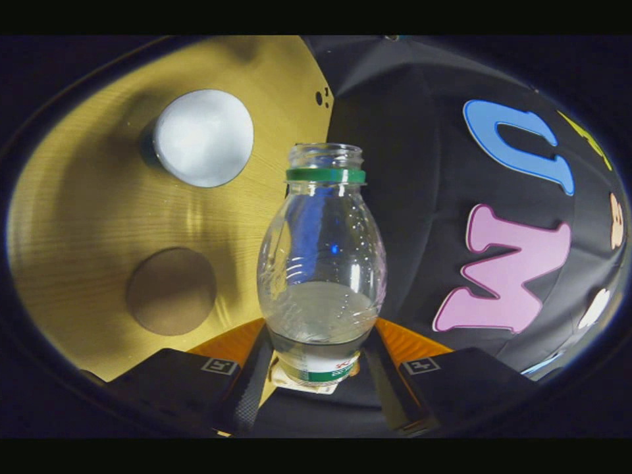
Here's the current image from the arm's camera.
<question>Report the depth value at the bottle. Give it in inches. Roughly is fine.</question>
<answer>That's 3 inches.</answer>
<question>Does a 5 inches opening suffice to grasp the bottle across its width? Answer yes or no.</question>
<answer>Yes</answer>
